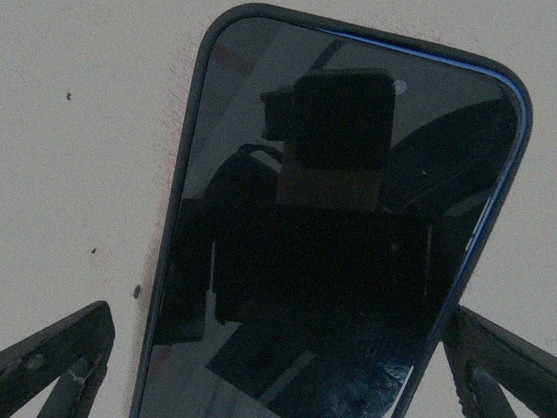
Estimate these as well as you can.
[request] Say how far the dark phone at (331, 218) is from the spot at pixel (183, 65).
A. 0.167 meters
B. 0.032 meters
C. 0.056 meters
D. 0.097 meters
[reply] C
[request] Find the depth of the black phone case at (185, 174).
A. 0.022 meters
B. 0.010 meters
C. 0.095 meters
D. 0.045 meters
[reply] C
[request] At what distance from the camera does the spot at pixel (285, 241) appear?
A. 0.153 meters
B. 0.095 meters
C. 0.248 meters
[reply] B
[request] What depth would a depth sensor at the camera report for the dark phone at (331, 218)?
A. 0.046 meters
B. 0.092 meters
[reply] B
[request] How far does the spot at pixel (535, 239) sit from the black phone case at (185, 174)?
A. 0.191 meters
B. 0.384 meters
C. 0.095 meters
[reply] C
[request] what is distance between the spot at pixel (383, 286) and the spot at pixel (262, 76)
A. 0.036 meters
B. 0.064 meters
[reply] B
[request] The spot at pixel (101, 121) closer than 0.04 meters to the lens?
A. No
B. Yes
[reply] A
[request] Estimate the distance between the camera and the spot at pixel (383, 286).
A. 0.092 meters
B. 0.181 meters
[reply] A
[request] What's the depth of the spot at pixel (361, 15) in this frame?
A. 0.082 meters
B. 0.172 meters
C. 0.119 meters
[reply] A
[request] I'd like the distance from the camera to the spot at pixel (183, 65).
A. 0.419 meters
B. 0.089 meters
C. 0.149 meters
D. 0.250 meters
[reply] B
